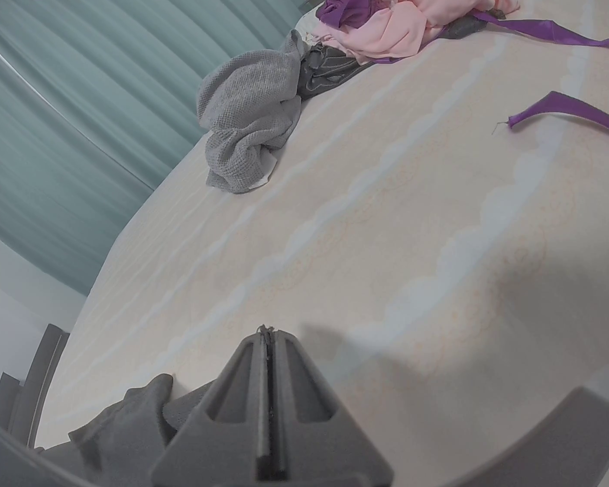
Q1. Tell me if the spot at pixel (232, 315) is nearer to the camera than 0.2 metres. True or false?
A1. true

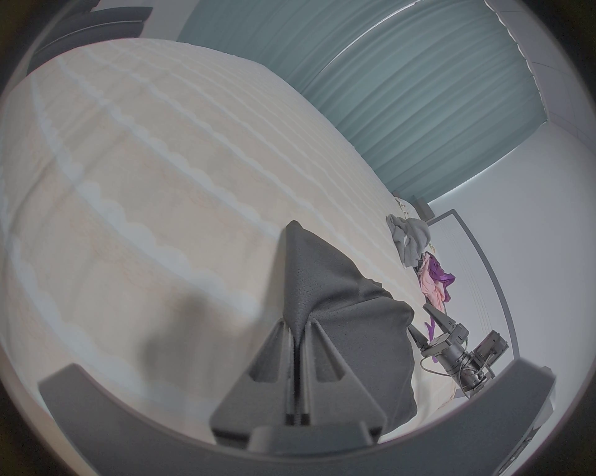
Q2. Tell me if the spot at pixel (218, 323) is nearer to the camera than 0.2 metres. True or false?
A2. true

